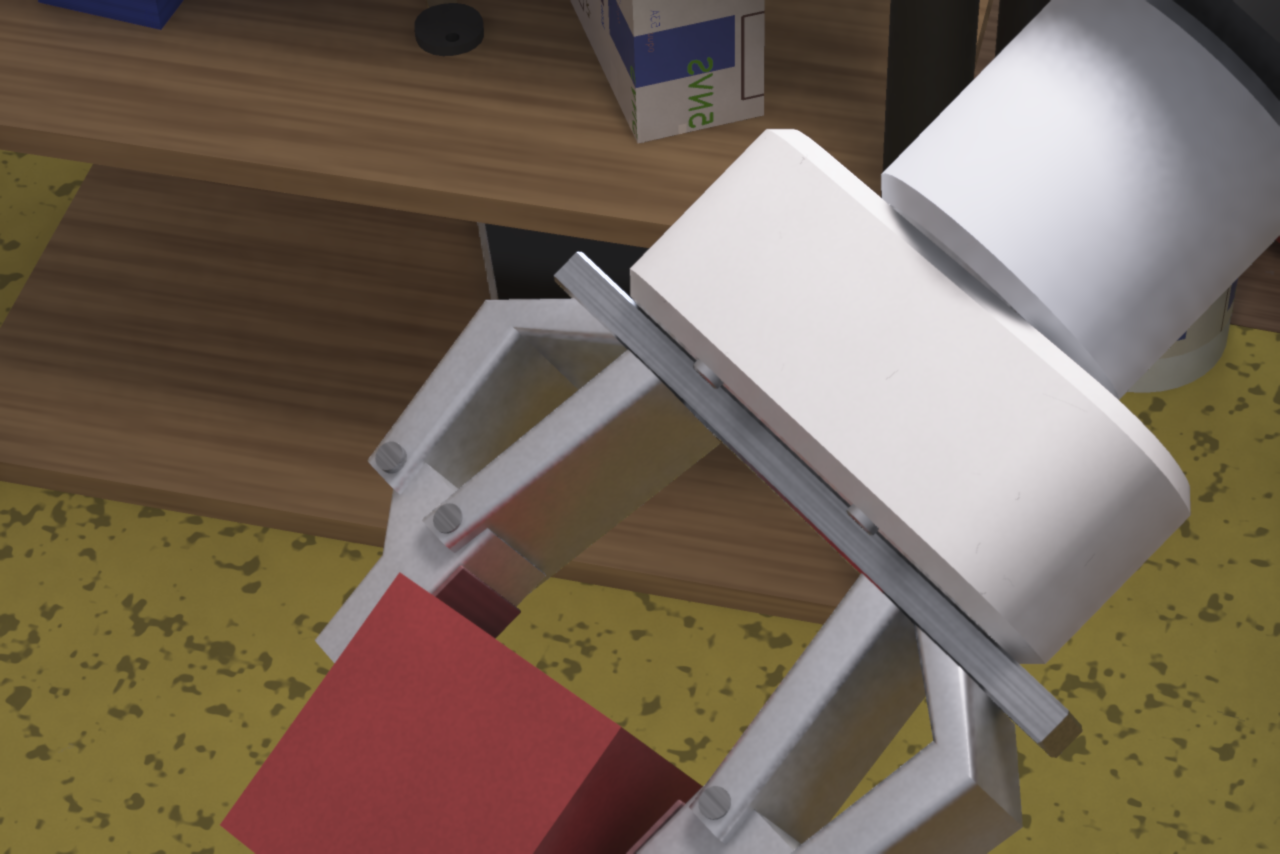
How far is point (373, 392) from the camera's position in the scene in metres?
0.911

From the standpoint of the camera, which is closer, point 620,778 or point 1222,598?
point 620,778

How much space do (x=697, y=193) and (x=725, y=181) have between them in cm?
34.0

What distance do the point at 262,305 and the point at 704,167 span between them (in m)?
0.224

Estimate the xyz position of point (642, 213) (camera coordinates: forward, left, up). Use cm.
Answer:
(75.5, -0.1, 5.6)

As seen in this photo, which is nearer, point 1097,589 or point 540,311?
point 1097,589

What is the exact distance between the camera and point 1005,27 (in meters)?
0.964

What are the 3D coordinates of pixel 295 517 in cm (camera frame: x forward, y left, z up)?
(87.9, 10.5, -2.8)

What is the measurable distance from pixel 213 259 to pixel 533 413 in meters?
0.532

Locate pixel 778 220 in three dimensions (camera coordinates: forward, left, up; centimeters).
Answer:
(41.2, -2.0, 2.9)

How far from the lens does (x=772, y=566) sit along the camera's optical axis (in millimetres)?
858

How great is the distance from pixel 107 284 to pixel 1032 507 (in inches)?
24.13

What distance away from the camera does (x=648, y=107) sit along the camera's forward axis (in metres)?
0.765

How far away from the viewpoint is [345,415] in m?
0.905

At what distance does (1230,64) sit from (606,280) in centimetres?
9.9

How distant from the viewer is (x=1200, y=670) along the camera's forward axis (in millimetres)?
839

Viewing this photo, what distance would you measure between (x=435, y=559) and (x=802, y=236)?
2.80 inches

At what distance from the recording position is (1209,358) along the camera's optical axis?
91.6cm

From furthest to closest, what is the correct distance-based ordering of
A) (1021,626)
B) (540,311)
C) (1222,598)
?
(1222,598), (540,311), (1021,626)

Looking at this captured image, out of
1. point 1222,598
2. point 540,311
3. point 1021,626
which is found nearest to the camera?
point 1021,626

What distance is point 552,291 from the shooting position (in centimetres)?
92.9

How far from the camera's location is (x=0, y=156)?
39.71 inches

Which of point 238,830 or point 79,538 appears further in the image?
point 79,538
